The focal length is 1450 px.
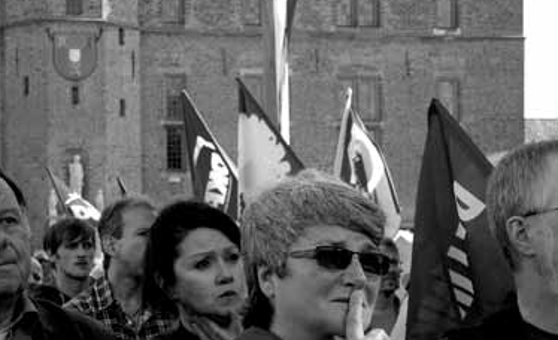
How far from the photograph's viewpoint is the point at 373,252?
2931mm

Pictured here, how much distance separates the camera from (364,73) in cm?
3694

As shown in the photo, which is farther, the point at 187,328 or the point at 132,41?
the point at 132,41

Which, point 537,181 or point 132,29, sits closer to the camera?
point 537,181

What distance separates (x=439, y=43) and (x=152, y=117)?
774cm

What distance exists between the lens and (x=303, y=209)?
9.72 feet

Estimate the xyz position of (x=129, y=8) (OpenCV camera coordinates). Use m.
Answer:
(-3.56, -3.85, 34.49)

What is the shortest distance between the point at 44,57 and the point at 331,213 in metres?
31.4

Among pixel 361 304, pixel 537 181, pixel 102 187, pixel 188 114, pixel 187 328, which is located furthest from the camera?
pixel 102 187

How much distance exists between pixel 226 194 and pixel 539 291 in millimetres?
7725

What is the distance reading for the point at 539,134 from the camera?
71.1 metres

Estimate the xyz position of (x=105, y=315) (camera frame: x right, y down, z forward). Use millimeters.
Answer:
(-679, 568, 5645)

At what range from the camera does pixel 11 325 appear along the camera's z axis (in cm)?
350

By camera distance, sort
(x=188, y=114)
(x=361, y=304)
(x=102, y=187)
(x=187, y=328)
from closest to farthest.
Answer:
1. (x=361, y=304)
2. (x=187, y=328)
3. (x=188, y=114)
4. (x=102, y=187)

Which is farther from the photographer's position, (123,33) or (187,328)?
(123,33)

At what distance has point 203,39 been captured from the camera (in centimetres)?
3557

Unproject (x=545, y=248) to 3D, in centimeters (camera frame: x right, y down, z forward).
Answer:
(61, 18, 337)

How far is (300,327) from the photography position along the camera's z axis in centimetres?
291

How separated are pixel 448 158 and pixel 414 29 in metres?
32.2

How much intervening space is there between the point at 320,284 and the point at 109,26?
1246 inches

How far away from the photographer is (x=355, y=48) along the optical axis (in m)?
36.9

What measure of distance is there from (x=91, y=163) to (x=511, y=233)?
30455 millimetres

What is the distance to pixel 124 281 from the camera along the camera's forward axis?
5.70 metres
